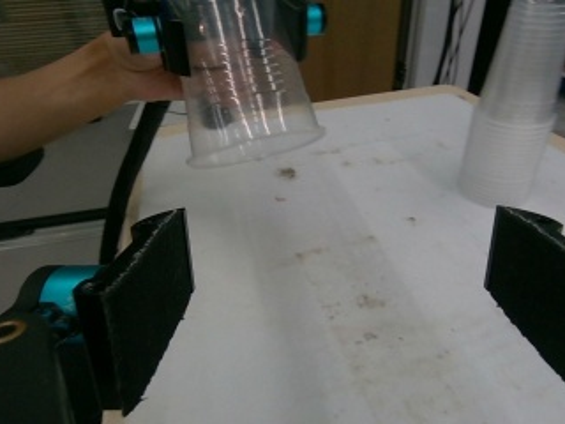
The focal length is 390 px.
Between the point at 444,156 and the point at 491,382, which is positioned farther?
the point at 444,156

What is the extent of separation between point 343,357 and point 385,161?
27.6 centimetres

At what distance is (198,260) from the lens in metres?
0.342

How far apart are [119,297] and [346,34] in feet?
6.277

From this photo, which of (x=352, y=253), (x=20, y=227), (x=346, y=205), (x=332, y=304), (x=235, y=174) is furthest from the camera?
(x=20, y=227)

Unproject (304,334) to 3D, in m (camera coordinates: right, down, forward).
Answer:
(0.016, 0.087, 0.271)

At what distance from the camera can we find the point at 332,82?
73.72 inches

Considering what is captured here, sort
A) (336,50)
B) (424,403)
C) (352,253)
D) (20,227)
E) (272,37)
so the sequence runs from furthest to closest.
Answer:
(336,50) → (20,227) → (352,253) → (424,403) → (272,37)

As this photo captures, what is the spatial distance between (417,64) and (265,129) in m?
2.100

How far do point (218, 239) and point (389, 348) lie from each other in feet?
0.602

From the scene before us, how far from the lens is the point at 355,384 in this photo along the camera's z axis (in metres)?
0.237

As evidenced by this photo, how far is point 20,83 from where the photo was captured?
341 millimetres

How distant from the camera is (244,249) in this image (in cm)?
34.9

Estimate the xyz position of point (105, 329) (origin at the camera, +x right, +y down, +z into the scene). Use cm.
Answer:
(-3.0, 2.0, 6.5)

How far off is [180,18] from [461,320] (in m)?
0.257

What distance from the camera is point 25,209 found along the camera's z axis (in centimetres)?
163.7

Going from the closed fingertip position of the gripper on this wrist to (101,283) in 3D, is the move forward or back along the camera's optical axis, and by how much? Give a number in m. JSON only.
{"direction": "back", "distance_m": 0.045}

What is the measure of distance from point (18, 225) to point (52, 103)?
4.562 feet

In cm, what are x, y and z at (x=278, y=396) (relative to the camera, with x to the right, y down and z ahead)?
(-0.2, 11.3, 23.5)

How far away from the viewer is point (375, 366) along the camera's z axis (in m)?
0.246

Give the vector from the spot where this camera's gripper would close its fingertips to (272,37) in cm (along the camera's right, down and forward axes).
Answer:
(-1.8, -8.2, 5.4)

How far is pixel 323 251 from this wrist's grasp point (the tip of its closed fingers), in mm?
229

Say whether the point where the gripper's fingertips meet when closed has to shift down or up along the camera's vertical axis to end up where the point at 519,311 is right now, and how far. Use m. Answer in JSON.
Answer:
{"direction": "down", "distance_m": 0.017}

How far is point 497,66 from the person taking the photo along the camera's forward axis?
322mm

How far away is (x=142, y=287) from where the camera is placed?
0.251 ft

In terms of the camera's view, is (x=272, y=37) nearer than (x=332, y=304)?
Yes

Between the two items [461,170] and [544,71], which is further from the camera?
[461,170]
